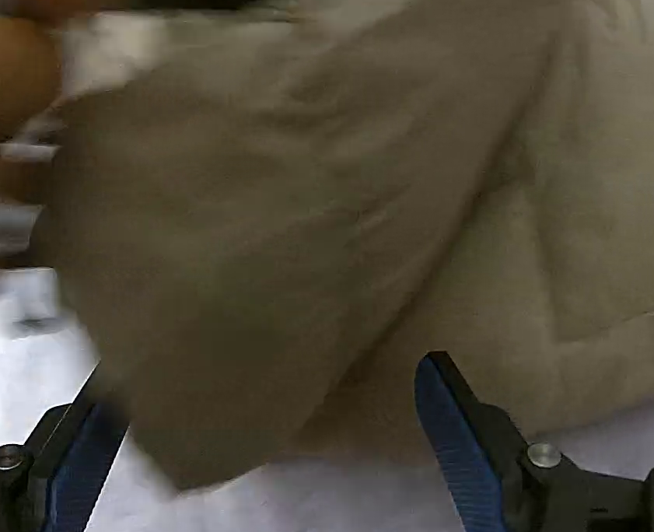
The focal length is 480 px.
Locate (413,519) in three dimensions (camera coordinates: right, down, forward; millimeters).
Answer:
(35, 98, 164)

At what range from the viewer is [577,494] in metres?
0.068

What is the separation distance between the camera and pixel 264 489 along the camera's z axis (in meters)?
0.211

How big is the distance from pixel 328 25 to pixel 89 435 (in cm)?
10.5

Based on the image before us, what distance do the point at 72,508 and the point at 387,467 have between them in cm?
13.0

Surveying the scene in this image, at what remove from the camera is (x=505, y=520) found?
0.222 feet

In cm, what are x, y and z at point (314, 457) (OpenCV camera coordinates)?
(-0.4, 8.3, 19.5)

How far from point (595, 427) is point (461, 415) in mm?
78

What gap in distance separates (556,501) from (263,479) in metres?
0.172

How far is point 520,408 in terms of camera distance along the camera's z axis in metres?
0.142

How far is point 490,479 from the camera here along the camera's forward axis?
3.03 inches

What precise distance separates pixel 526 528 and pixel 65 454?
0.082m

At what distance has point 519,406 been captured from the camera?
0.142 metres

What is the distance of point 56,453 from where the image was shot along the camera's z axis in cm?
7.5

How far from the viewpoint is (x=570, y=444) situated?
0.139 metres

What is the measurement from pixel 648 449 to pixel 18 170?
18.5 cm

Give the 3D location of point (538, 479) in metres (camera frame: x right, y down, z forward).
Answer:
(0.038, 0.038, 0.073)

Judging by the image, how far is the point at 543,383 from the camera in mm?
139
